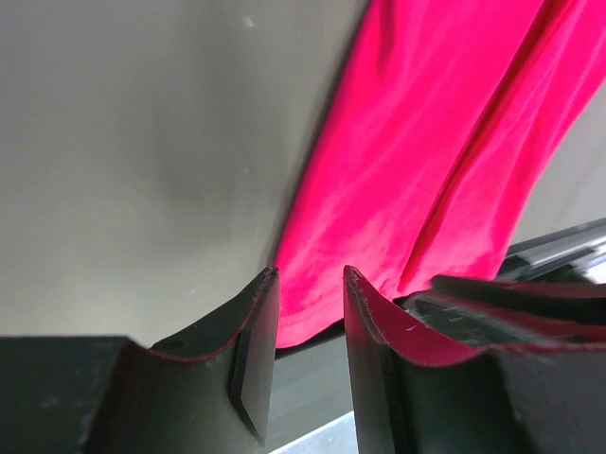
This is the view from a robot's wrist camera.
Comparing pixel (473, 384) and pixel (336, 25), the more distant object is pixel (336, 25).
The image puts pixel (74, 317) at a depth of 0.140 metres.
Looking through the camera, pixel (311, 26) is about 0.124 metres away.
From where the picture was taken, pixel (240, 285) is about 0.179 metres away.
